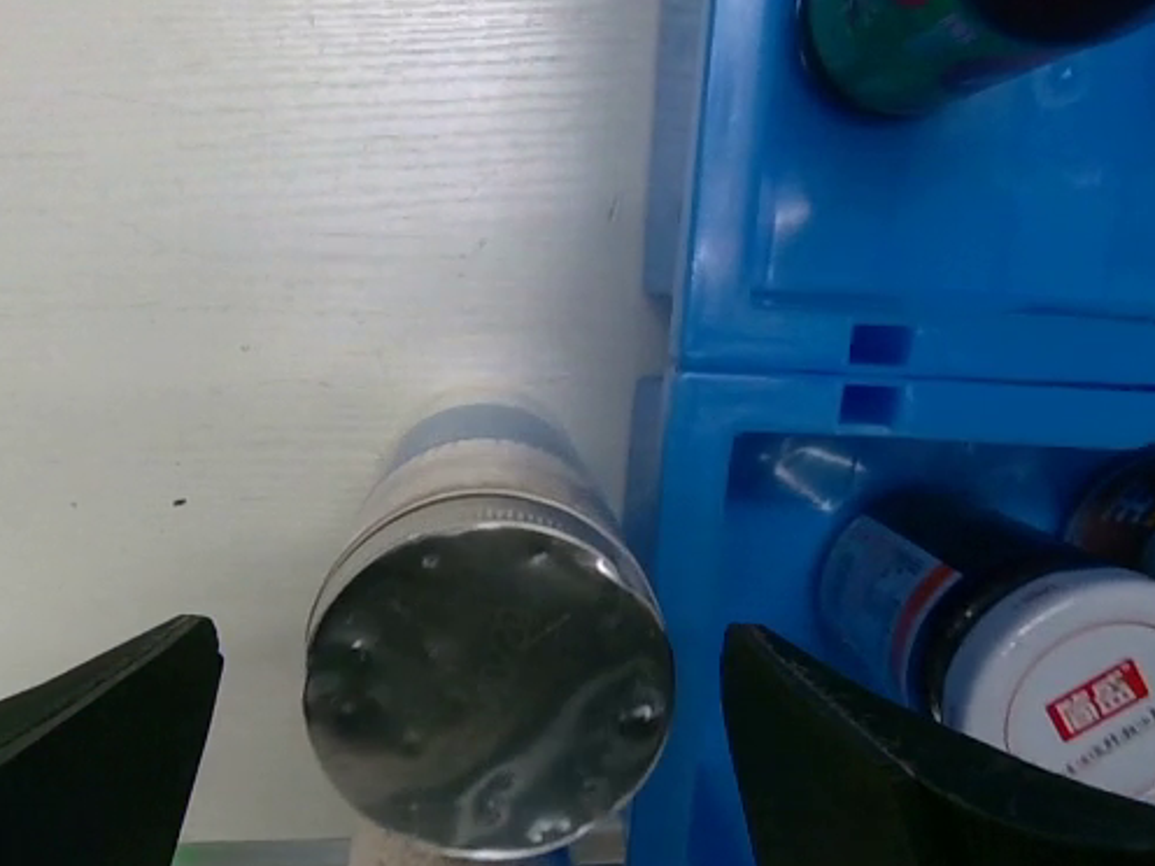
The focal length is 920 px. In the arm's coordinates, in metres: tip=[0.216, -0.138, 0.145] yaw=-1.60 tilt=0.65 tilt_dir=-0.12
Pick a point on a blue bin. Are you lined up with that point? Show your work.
Blue bin: at (776, 459)
Where the gripper would land if lowered straight down: (464, 642)
Gap right in the picture ≈ 0.098 m
Gap up in the picture ≈ 0.010 m
Picture right, in the arm's axes = (cos(yaw), sin(yaw)) = (cos(-1.60), sin(-1.60)) = (-0.029, -1.000)
Picture up, in the arm's axes = (-sin(yaw), cos(yaw)) = (1.000, -0.029)
Move = gap right * picture right + gap up * picture up = 0.098 * (-0.029, -1.000) + 0.010 * (1.000, -0.029) = (0.007, -0.098) m
Target = tip + move = (0.216, -0.138) + (0.007, -0.098) = (0.223, -0.236) m
Length of the move = sqrt(0.007^2 + (-0.098)^2) = 0.098 m
Lined up (within 0.02 m)? 0.098 >= 0.02, so no
